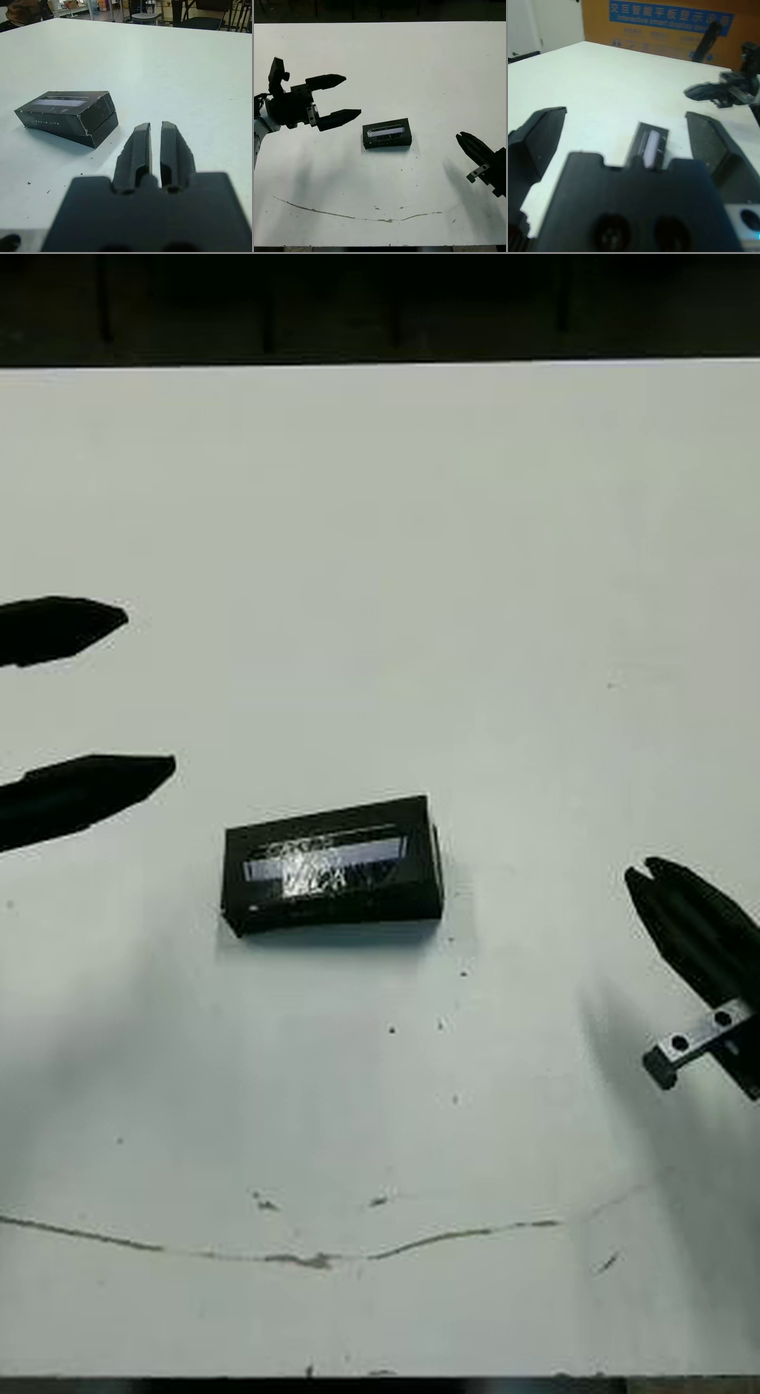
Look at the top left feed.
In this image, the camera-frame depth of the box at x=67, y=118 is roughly 19.2 centimetres.
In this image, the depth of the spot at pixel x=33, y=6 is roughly 192.2 centimetres.
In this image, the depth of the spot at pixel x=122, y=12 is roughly 326.2 centimetres.
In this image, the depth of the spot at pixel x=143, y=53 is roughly 42.1 centimetres.
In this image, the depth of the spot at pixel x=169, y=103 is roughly 24.9 centimetres.
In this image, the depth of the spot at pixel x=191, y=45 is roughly 44.2 centimetres.
